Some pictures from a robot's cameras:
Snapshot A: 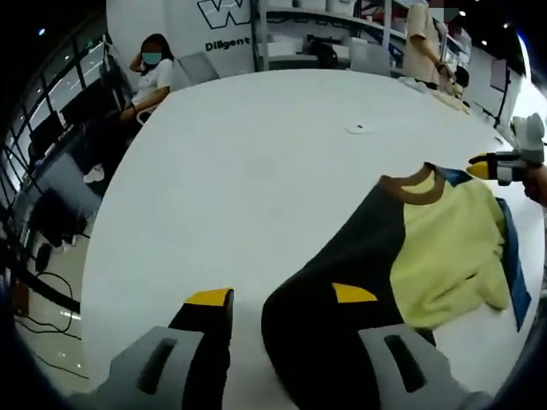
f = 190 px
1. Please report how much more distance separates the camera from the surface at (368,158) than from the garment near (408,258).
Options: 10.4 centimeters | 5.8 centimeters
10.4 centimeters
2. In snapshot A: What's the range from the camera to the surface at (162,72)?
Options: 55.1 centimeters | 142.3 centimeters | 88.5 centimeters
88.5 centimeters
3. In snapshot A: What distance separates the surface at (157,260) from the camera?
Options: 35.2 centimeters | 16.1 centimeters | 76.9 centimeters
16.1 centimeters
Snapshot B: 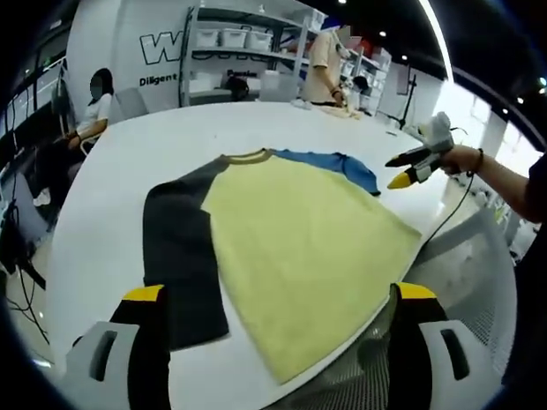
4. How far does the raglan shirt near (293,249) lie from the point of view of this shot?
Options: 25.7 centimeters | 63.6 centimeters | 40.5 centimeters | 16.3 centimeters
25.7 centimeters
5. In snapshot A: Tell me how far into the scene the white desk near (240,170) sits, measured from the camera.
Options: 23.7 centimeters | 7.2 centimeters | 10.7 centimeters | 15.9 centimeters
23.7 centimeters
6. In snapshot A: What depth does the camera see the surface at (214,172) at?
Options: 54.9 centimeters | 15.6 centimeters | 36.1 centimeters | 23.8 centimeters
23.8 centimeters
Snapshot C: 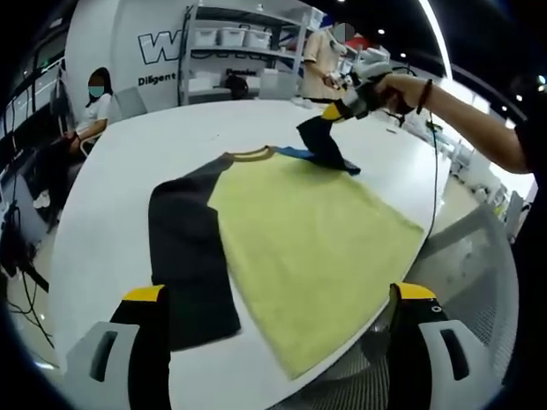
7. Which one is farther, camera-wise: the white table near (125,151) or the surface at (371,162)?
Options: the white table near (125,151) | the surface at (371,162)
the surface at (371,162)
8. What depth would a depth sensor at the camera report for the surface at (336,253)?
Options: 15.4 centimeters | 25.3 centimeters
25.3 centimeters
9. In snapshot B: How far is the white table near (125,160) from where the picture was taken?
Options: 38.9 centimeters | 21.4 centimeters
38.9 centimeters
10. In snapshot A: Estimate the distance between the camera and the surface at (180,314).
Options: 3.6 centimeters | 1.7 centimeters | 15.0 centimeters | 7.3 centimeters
7.3 centimeters
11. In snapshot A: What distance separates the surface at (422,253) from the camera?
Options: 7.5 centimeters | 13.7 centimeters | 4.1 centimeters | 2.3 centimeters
13.7 centimeters
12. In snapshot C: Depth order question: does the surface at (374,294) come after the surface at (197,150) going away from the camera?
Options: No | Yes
No
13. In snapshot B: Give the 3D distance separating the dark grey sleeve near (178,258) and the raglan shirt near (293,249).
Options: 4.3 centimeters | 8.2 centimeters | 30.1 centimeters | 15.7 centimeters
15.7 centimeters
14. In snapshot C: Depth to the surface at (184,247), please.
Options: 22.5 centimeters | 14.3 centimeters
22.5 centimeters
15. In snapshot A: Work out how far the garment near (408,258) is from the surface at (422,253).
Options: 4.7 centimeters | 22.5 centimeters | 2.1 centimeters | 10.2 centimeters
2.1 centimeters
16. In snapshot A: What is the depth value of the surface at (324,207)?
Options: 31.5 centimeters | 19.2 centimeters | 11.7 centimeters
19.2 centimeters
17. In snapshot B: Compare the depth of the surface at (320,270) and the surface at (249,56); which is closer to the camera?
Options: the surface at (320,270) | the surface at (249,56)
the surface at (320,270)
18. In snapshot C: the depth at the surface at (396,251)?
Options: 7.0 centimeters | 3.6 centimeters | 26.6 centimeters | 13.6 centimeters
26.6 centimeters
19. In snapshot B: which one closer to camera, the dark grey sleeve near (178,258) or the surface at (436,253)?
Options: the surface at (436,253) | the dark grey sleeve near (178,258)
the dark grey sleeve near (178,258)
